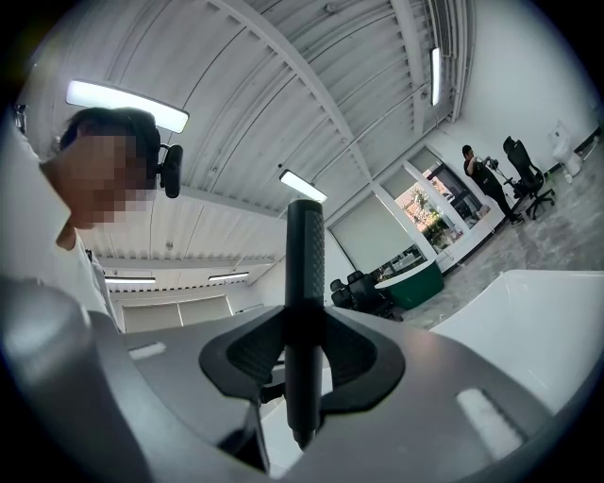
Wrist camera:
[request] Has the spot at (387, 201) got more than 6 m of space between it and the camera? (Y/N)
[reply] N
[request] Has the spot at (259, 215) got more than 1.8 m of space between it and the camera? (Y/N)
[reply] Y
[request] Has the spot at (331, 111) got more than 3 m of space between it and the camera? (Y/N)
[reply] N
